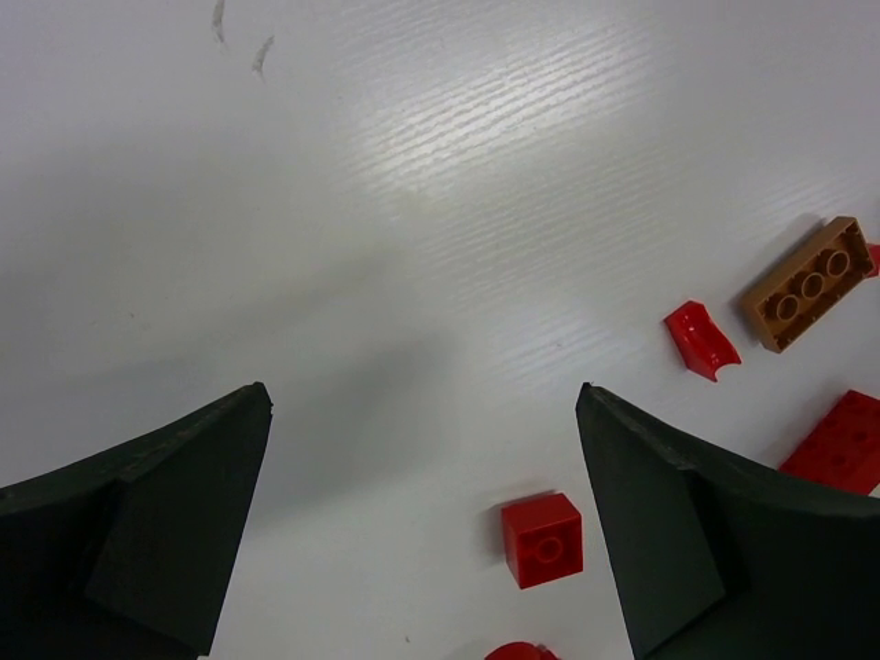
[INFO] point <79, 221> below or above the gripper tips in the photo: above
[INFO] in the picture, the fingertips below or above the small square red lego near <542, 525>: above
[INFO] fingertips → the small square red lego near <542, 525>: 11.9 centimeters
